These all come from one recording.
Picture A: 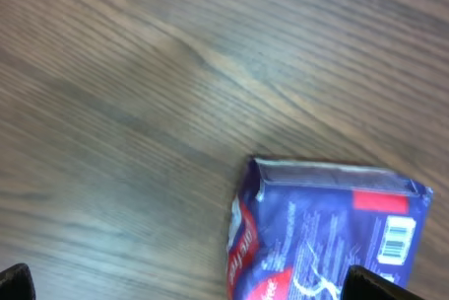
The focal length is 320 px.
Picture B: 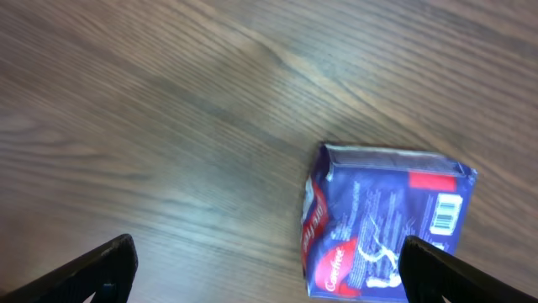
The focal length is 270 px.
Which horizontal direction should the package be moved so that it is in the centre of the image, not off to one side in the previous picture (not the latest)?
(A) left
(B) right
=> A
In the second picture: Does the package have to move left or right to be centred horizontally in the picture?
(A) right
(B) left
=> B
